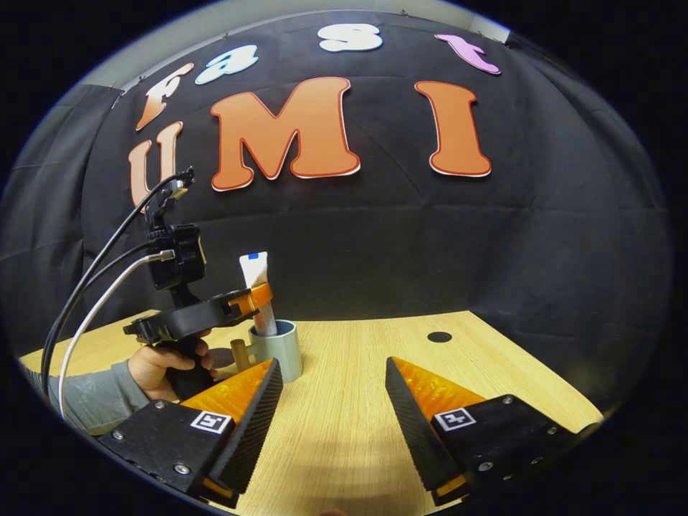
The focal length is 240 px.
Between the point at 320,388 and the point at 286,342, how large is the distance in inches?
3.91

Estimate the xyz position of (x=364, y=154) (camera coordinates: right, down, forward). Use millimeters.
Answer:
(44, -236, 419)

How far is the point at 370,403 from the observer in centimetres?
25.1

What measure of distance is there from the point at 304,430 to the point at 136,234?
2.583ft

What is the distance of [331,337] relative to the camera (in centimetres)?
47.9

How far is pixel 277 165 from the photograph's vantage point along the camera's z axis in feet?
1.419

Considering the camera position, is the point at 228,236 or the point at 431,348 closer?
the point at 431,348

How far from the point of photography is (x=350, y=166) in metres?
0.427

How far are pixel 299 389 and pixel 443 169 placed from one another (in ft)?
1.740

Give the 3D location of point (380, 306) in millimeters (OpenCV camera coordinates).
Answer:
(90, 134, 546)

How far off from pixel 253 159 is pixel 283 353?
43.8 cm

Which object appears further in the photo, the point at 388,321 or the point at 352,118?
the point at 388,321

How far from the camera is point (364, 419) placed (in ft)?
0.714

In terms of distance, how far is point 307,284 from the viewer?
0.534 m

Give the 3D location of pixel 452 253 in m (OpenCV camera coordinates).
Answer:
(0.247, -0.013, 0.482)

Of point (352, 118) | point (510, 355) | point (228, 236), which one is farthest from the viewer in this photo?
point (228, 236)

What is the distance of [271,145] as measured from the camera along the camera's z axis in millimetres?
416

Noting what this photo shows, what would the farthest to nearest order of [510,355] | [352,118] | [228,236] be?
[228,236] → [352,118] → [510,355]

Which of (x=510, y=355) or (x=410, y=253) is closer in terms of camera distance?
(x=510, y=355)

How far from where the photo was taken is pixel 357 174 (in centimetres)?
43.5

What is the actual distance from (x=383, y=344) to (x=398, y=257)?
8.37 inches

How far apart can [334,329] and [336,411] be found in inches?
11.34

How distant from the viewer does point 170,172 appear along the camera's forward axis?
1.457 ft
